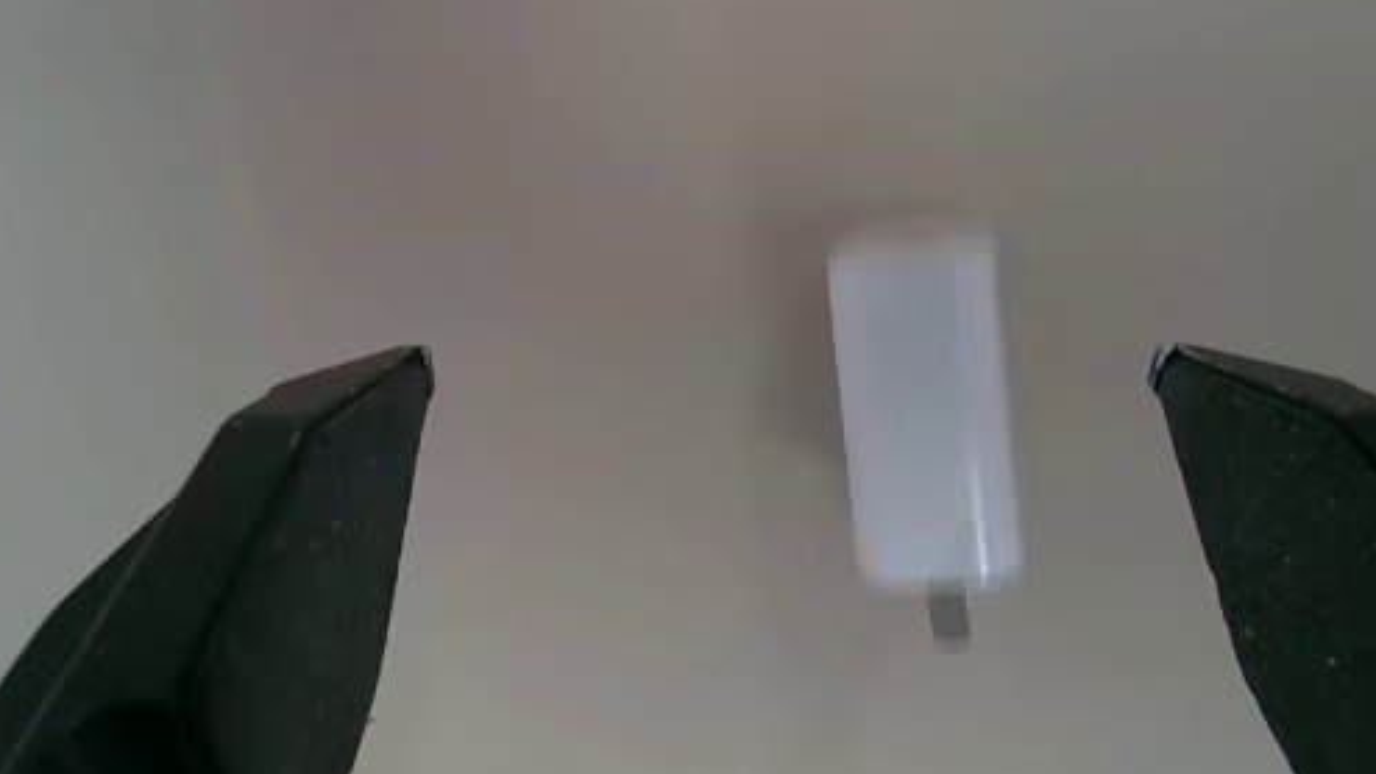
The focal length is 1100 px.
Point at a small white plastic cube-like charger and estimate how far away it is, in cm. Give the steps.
Pixel: (926, 416)
Edge pixels: (846, 440), (1010, 427)
Size in pixels = √((1010 - 846)² + (440 - 427)²) = 165 px
Actual size ≈ 2.1 cm
Distance = focal length · actual size / size in pixels = 1100 · 2.1 / 165 = 14.0 cm
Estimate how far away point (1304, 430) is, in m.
0.078
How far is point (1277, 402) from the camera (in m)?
0.082
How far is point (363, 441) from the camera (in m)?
0.085
